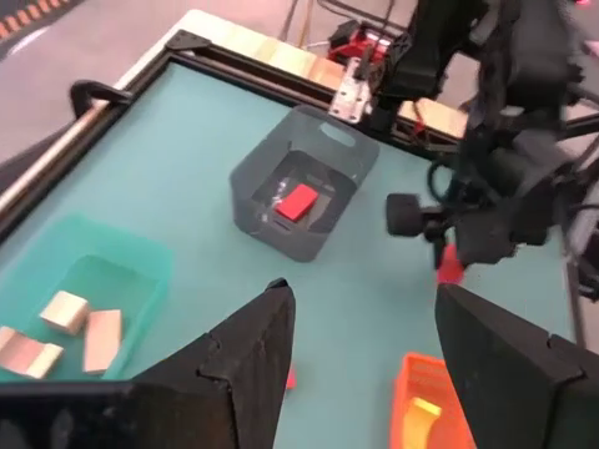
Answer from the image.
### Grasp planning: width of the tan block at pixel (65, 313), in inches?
1.4

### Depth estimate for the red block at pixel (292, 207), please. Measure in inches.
21.7

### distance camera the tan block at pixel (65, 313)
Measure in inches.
15.4

